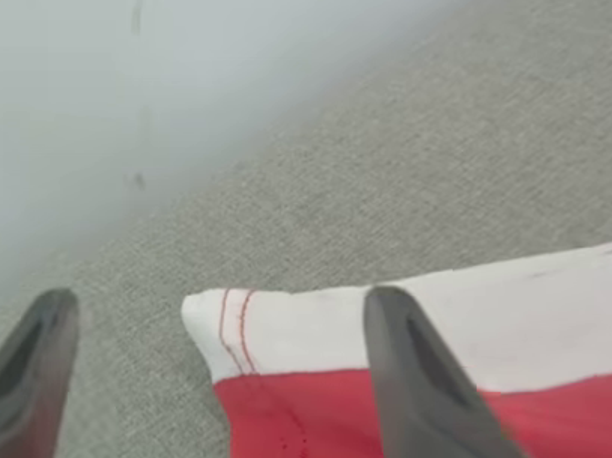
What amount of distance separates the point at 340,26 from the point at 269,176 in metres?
0.230

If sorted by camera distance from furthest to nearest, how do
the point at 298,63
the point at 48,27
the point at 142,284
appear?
1. the point at 298,63
2. the point at 48,27
3. the point at 142,284

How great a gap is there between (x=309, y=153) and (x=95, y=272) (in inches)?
3.49

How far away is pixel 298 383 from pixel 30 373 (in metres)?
0.096

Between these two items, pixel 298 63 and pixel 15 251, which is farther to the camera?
pixel 298 63

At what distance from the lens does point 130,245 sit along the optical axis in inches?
9.44

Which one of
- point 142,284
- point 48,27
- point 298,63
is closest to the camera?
point 142,284

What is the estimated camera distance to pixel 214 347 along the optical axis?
192 mm

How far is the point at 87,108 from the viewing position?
0.365 metres

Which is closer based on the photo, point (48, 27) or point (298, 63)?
point (48, 27)

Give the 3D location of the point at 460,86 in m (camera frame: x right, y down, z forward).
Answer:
(0.058, -0.054, 0.290)

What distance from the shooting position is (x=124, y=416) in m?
0.184

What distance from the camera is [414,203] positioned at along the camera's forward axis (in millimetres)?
241

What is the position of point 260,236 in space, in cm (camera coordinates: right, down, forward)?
(-1.5, 0.3, 23.7)

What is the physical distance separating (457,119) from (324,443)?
0.150m

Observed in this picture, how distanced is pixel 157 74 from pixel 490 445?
1.112 ft

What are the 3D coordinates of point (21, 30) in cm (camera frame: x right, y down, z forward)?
(-12.8, -9.0, 32.3)

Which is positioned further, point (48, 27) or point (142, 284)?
point (48, 27)

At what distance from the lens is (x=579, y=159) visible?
9.79 inches

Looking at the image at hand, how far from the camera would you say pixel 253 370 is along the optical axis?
0.184 m

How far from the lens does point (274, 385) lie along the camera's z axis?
180 mm

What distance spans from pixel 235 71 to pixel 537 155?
0.215m

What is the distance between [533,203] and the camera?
0.770 feet
